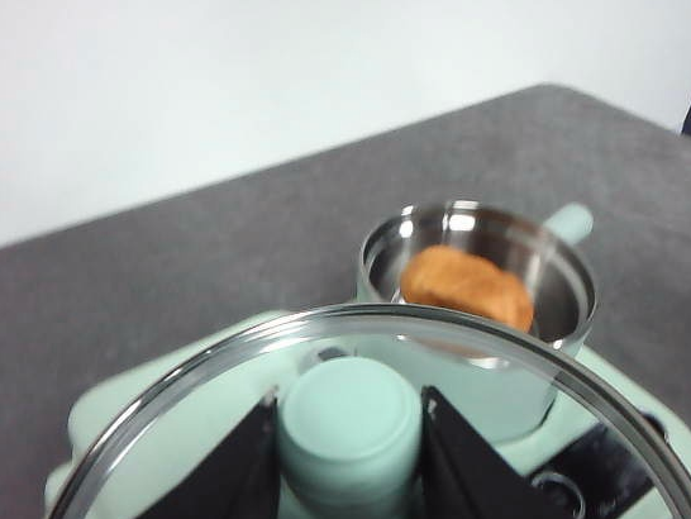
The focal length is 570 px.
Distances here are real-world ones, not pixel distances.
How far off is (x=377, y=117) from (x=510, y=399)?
56.8 cm

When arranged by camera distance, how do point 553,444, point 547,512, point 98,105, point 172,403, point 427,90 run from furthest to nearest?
point 427,90 > point 98,105 > point 553,444 > point 172,403 > point 547,512

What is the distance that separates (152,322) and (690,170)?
735 mm

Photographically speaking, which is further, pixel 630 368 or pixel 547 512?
pixel 630 368

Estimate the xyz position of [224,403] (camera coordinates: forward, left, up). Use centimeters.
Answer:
(18.3, 3.9, -4.6)

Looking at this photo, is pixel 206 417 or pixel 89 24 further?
pixel 89 24

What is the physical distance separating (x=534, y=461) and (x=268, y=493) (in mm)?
305

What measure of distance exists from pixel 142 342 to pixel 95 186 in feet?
0.726

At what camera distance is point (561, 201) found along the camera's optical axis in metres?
0.727

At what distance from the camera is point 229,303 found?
21.86 inches

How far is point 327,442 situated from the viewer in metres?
0.109

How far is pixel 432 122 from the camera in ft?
2.919

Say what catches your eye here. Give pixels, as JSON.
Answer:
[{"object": "clear glass lid", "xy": [379, 450]}]

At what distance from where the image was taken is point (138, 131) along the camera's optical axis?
2.087ft

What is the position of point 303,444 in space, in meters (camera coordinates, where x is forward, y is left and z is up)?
(0.109, 0.008, -0.036)

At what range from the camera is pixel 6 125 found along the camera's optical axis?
555mm

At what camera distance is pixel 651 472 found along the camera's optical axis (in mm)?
145

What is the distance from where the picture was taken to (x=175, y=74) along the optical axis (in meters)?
0.627
